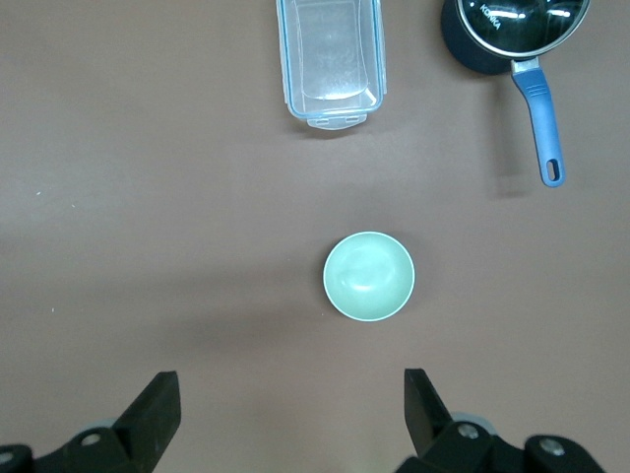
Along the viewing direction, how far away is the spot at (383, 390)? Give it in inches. It's roughly 24.9 in from the lens.
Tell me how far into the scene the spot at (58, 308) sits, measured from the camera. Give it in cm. 62.8 cm.
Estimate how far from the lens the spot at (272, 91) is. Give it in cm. 58.3 cm or so.
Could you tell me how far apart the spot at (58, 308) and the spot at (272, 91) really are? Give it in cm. About 50.0 cm apart.
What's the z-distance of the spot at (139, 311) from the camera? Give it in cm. Maybe 62.6 cm.
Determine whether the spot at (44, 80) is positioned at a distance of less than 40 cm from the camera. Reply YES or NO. NO.
